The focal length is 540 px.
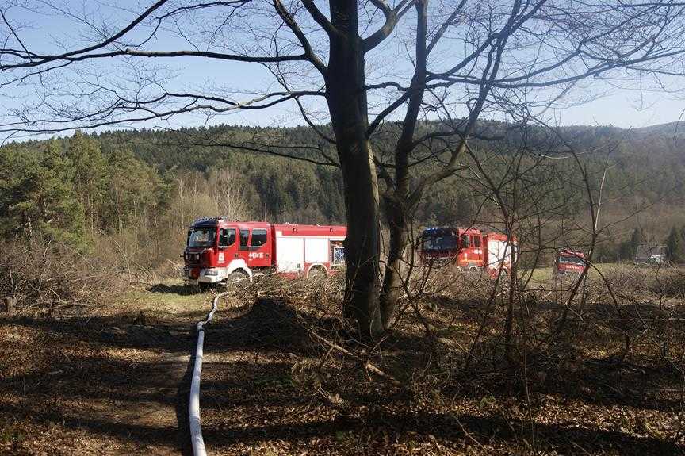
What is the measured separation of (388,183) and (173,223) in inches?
1505

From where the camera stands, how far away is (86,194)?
42.1 metres

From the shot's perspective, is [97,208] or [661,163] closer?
[661,163]

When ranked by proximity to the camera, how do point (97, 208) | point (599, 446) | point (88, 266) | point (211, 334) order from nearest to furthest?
point (599, 446) < point (211, 334) < point (88, 266) < point (97, 208)

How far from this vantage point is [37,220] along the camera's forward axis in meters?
34.2

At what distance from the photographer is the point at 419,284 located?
7645 millimetres

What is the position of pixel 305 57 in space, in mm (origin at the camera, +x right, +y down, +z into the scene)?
(-502, -2322, 7422)

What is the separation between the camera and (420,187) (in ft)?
23.4

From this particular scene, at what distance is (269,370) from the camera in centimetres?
657

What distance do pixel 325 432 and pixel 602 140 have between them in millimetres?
4052

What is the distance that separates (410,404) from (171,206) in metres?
43.6

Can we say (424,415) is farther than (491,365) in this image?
No

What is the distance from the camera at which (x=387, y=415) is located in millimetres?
4723

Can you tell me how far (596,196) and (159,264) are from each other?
33.8 meters

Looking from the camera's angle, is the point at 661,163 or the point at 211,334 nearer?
the point at 661,163

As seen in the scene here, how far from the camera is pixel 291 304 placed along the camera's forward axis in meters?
9.98

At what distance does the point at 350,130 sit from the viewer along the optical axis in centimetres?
711

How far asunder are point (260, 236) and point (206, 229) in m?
2.10

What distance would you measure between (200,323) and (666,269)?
833cm

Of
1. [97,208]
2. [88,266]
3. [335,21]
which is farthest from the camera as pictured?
[97,208]

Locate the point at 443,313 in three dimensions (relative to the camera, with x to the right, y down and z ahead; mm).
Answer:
(1851, 1568, 9977)

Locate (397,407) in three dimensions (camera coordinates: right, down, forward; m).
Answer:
(0.50, 1.61, 4.91)

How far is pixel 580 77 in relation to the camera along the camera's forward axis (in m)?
5.92
